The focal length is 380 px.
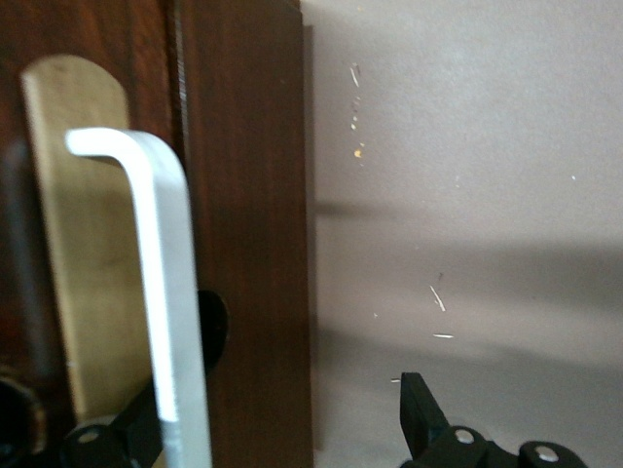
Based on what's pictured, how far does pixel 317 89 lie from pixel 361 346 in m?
0.17

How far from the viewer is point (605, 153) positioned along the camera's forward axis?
0.590ft

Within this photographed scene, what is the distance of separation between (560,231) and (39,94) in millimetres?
227

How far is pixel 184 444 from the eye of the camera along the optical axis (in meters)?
0.12

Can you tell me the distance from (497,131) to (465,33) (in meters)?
0.05

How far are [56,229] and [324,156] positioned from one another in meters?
0.17

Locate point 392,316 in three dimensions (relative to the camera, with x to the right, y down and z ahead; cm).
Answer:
(5.1, 5.1, 24.7)

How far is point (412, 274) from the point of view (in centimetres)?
23.6

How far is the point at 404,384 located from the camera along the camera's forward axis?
140 millimetres

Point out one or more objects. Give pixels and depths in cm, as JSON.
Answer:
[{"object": "white bar", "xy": [161, 292], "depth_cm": 10.9}]

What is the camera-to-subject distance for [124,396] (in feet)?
0.43

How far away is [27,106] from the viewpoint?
0.338 feet

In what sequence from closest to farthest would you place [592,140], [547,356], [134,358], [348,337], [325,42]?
[134,358] → [592,140] → [547,356] → [325,42] → [348,337]

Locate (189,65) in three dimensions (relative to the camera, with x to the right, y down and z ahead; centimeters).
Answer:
(-4.9, -6.8, 14.8)

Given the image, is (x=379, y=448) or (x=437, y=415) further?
(x=379, y=448)

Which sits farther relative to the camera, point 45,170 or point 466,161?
point 466,161

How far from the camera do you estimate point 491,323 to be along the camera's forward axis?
0.22m

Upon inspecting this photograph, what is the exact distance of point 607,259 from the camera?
18.8 cm
